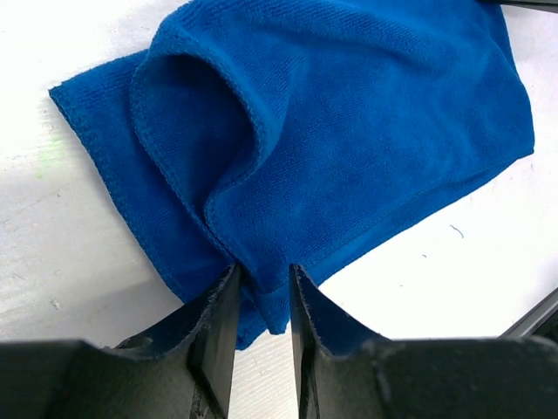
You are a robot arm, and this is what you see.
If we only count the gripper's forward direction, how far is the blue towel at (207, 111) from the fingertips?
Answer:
1.8 inches
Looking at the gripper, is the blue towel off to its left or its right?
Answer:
left
